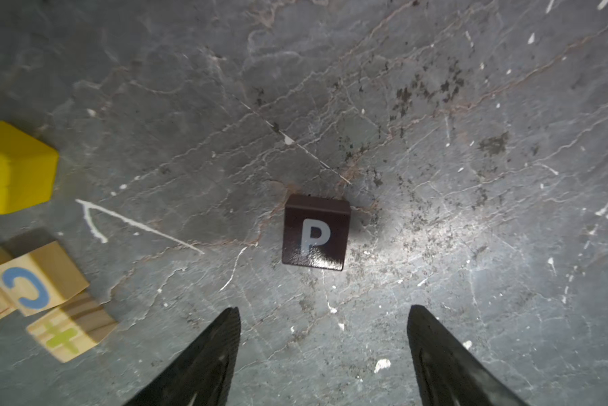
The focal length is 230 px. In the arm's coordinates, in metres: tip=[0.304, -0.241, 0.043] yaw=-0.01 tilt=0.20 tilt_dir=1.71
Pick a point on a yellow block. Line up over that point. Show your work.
Yellow block: pixel (73, 327)
Where the gripper would land: (325, 273)
Error right in the image ≈ -0.140 m
Error up in the image ≈ -0.027 m
Image right, in the arm's axes = (cos(yaw), sin(yaw)) = (cos(-0.01), sin(-0.01)) = (1.000, -0.010)
Image up, in the arm's axes = (-sin(yaw), cos(yaw)) = (0.010, 1.000)
Move = error right × image right + error up × image up = -0.140 × (1.000, -0.010) + (-0.027) × (0.010, 1.000) = (-0.140, -0.026) m
Target = tip + move = (0.304, -0.241) + (-0.140, -0.026) = (0.164, -0.267) m
Distance to move = √((-0.140)² + (-0.026)²) = 0.142 m
Lined up to begin with (within 0.02 m)? 0.142 ≥ 0.02, so no
